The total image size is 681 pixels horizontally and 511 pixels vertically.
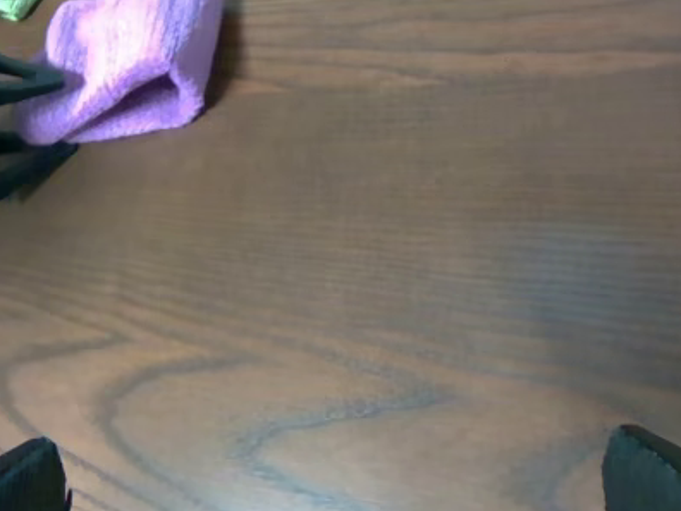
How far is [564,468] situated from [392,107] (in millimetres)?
216

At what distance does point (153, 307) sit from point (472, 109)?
0.726ft

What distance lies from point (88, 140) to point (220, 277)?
181 millimetres

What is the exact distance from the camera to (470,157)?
1.011ft

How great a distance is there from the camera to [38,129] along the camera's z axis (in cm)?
40.1

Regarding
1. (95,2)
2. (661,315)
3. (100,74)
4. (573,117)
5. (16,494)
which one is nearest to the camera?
(16,494)

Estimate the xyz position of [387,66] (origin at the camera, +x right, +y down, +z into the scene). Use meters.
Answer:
(0.029, -0.118, 0.353)

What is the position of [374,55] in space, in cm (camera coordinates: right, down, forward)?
(2.1, -12.7, 36.0)

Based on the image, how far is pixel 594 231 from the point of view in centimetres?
27.0

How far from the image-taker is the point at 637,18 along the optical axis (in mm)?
310

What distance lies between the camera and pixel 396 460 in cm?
25.7

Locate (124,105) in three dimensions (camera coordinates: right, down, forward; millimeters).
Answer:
(-158, -109, 404)

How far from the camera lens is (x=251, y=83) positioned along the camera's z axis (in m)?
0.39

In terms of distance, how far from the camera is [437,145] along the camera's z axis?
318 millimetres

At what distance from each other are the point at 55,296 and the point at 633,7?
392 millimetres

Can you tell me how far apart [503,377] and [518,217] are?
82mm

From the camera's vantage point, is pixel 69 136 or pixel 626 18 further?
pixel 69 136

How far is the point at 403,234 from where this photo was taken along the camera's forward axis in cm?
30.3

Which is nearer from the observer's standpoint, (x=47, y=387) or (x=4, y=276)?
(x=47, y=387)

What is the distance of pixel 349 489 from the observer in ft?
0.85

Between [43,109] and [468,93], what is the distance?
294 millimetres

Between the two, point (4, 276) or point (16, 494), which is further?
point (4, 276)

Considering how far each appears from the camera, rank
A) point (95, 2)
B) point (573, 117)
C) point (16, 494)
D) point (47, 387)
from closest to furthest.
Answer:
point (16, 494) → point (573, 117) → point (47, 387) → point (95, 2)
